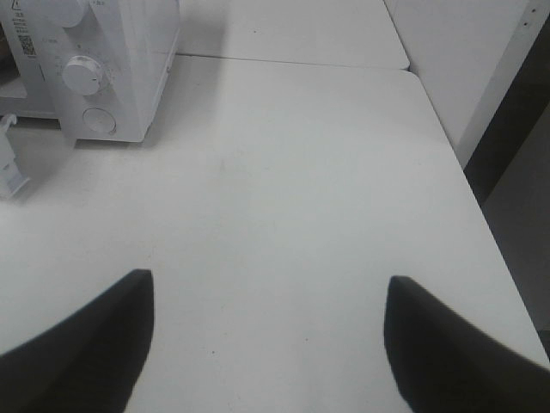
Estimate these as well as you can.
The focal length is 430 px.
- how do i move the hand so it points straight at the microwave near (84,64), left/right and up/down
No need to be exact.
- 184 millimeters left and 36 millimeters up
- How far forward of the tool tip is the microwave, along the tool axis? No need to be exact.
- 352 millimeters
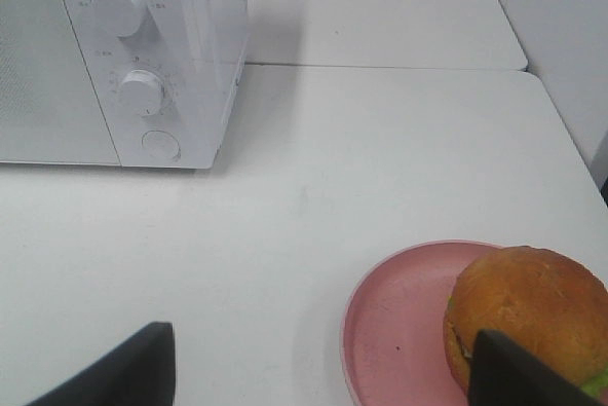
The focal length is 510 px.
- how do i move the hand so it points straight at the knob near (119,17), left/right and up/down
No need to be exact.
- 154 millimeters left and 81 millimeters up
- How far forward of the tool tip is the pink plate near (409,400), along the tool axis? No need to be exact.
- 193 millimeters
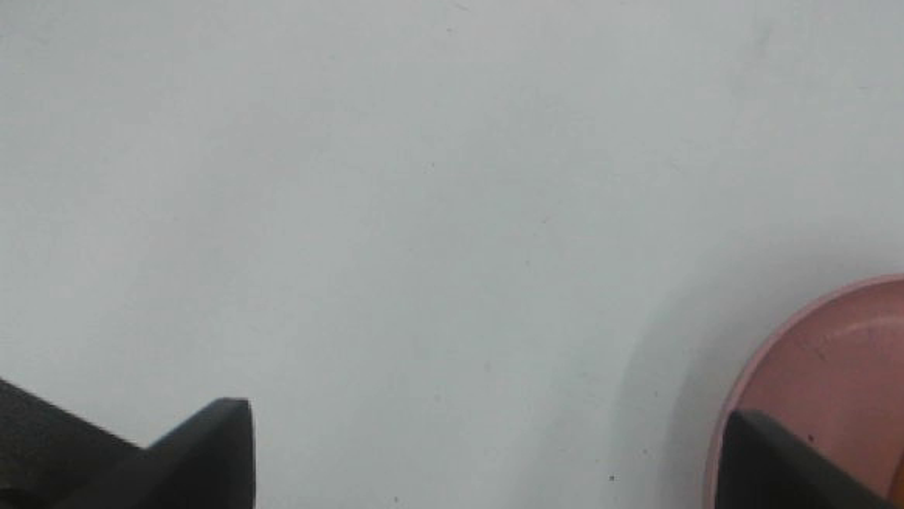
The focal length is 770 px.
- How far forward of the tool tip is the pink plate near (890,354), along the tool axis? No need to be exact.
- 194 millimeters
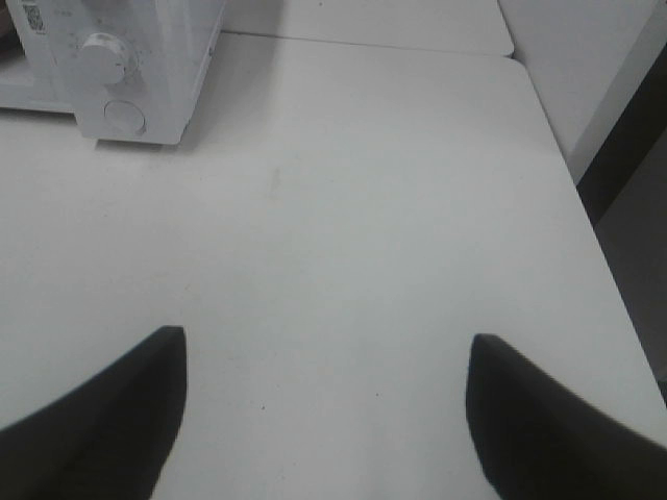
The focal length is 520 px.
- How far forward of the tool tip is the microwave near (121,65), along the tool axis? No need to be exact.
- 349 millimeters
